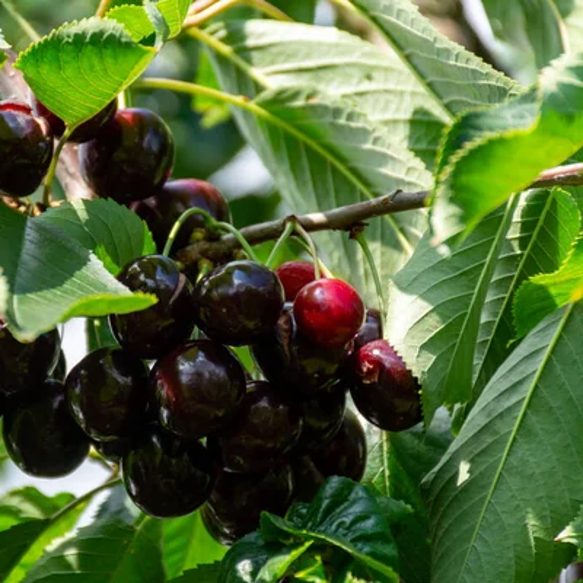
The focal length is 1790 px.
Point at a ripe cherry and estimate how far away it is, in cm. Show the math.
Pixel: (158, 317)
Edge pixels: (147, 357), (162, 255)
Size in pixels = √((162 − 147)² + (357 − 255)²) = 103 px
Real size ≈ 2.6 cm
Distance from the camera = focal length × real size ÷ size in pixels = 1790 × 2.6 ÷ 103 = 45.2 cm
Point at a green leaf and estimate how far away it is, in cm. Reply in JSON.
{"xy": [32, 265], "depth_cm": 40.1}
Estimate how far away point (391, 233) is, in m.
0.57
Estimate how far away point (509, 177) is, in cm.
36.3
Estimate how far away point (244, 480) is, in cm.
47.5
